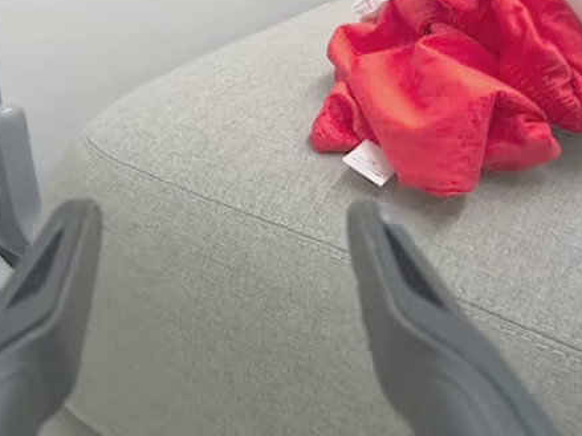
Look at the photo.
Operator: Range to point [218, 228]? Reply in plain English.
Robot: I'd say 14.4 inches.
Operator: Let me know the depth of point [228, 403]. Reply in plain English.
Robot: Its depth is about 15.1 inches.
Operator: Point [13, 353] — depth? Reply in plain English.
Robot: Point [13, 353] sits about 2.9 inches away.
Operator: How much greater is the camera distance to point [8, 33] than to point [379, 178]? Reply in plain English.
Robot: Just about 11.6 inches.
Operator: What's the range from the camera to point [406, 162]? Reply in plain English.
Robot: The camera is 12.9 inches from point [406, 162].
